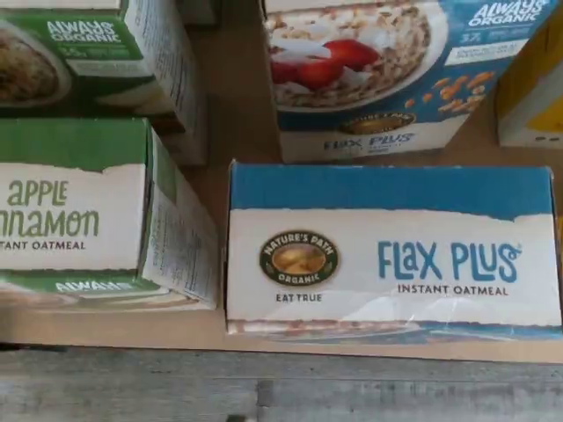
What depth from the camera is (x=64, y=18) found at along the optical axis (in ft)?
0.735

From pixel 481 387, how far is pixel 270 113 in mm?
290

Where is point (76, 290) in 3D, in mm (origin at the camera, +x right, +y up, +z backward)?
(-83, -27, -208)

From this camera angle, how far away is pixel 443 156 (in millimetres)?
413

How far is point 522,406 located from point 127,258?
38.8cm

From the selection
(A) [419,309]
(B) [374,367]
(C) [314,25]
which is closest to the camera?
(A) [419,309]

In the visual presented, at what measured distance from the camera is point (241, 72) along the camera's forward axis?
1.393 ft

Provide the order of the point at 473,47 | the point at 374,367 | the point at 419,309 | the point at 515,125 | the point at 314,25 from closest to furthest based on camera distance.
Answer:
the point at 419,309
the point at 314,25
the point at 473,47
the point at 515,125
the point at 374,367

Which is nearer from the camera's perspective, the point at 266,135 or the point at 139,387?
the point at 266,135

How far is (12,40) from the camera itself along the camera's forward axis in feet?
0.791

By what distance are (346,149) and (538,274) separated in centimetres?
20.1

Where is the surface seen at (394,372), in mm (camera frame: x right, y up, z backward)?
(91, -130, -458)

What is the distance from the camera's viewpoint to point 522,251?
0.195 m

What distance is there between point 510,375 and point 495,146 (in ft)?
0.643

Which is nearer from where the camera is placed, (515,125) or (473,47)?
(473,47)

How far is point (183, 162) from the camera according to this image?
0.390m

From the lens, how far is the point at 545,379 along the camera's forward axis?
1.491 ft

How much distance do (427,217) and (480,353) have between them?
231 mm

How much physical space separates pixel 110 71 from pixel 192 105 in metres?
0.089

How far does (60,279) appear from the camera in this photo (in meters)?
0.197

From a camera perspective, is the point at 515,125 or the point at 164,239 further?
the point at 515,125

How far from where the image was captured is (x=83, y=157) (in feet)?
0.679

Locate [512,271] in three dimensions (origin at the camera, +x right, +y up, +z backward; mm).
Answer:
(81, -18, -193)
